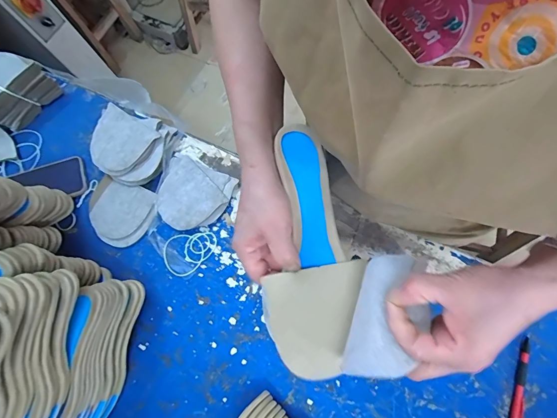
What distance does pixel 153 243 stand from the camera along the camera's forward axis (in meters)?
0.565

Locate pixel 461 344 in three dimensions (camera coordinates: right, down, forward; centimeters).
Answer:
(13.3, 9.8, 22.5)

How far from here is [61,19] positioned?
1.110 meters

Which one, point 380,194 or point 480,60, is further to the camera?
point 380,194

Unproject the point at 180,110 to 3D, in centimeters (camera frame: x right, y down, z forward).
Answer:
(-41.0, -42.0, 143.7)

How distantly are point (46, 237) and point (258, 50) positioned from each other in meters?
0.426

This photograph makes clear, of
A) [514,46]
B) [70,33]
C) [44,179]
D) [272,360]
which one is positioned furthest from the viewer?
[70,33]

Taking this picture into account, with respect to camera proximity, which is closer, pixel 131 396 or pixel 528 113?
pixel 528 113

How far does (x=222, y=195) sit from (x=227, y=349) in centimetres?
24.6

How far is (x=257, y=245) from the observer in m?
0.331

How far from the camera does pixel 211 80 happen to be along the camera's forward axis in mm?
1559

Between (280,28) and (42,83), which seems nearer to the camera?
(280,28)

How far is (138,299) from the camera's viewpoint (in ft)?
1.629

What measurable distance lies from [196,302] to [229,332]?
72 mm

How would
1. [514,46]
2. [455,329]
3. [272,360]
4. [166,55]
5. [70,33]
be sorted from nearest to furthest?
[514,46] → [455,329] → [272,360] → [70,33] → [166,55]

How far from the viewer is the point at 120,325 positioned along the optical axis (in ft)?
1.589

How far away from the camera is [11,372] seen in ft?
1.256

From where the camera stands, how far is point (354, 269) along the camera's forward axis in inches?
13.50

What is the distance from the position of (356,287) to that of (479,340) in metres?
0.129

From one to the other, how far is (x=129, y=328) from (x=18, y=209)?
23.3 cm

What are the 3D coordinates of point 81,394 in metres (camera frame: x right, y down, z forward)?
(-0.253, 0.241, 0.451)

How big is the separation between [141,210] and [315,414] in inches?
16.62

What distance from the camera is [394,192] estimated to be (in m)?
0.240
